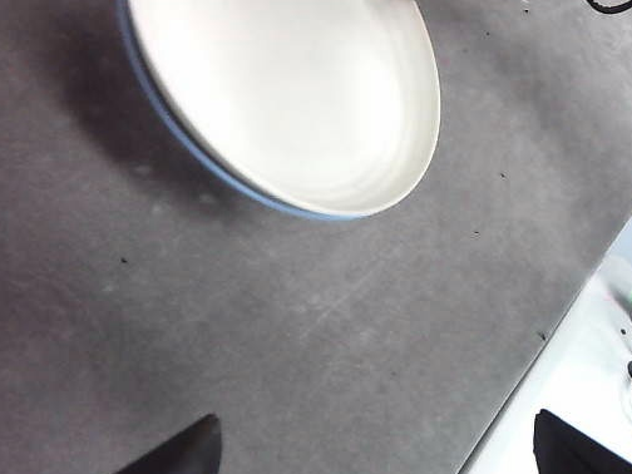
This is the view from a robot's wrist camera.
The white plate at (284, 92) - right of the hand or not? no
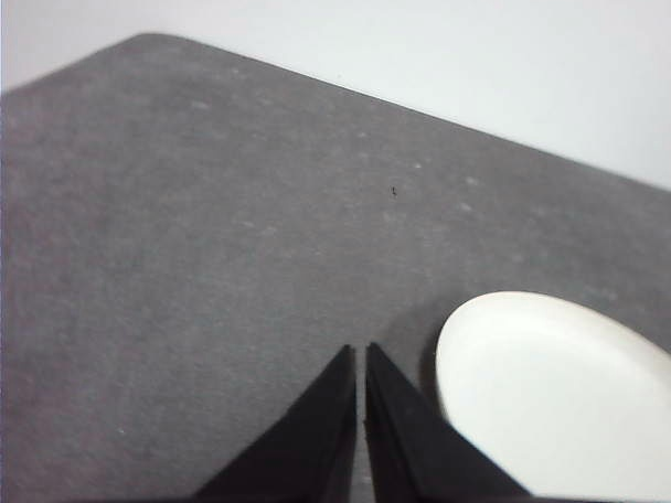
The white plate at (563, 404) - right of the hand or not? yes
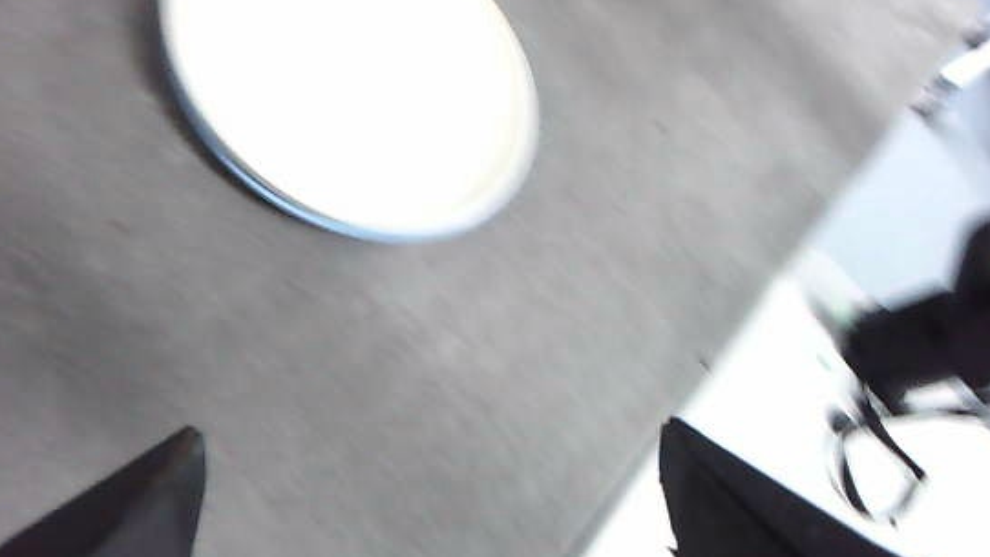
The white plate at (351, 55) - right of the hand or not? no
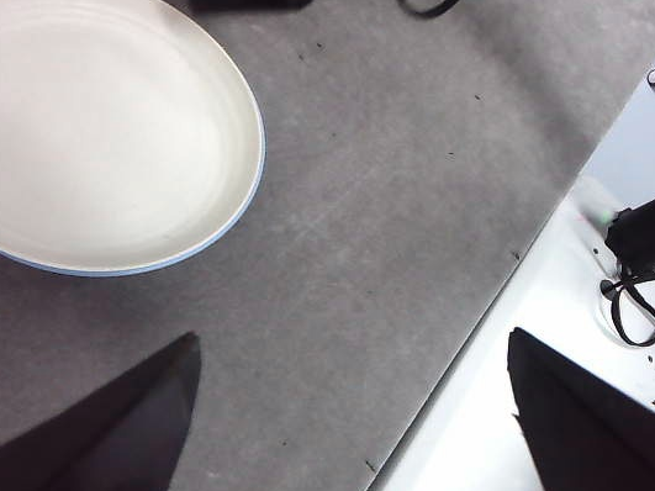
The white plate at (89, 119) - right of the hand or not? no
